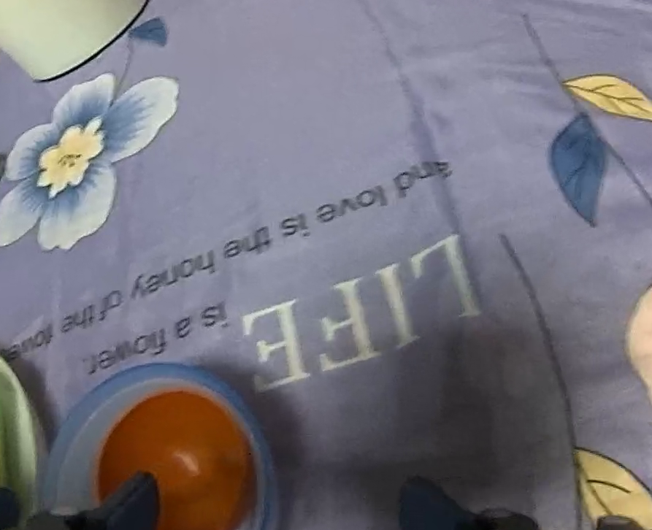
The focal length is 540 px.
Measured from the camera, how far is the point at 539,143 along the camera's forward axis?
24.2 centimetres

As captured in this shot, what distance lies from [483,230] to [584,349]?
0.221 ft

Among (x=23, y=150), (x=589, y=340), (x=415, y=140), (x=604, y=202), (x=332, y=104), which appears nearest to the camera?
(x=589, y=340)

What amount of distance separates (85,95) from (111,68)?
0.030 meters

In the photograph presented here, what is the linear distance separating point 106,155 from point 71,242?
0.069m

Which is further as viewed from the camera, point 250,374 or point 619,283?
point 250,374

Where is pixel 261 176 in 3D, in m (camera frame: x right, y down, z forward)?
(-0.034, -0.048, 0.287)

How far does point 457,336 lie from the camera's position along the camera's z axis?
0.693 ft

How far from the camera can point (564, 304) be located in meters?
0.203

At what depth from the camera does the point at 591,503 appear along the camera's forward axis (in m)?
0.164

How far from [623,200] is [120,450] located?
0.748ft

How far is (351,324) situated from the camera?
9.01 inches

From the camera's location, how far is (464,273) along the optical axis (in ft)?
0.730

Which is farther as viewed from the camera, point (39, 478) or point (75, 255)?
point (75, 255)

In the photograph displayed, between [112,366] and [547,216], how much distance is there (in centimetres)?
22.1

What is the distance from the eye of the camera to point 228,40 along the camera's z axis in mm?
362

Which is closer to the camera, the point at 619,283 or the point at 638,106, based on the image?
the point at 619,283

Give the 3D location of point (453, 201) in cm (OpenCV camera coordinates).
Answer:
(5.8, -3.0, 24.1)

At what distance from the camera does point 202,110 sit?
13.08 inches

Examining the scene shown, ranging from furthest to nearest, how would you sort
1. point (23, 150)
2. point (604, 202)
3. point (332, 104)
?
point (23, 150)
point (332, 104)
point (604, 202)

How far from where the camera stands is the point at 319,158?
28.0 cm

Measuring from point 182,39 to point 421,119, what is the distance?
0.711 feet

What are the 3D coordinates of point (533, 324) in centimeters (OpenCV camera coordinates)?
(8.2, 2.1, 20.3)
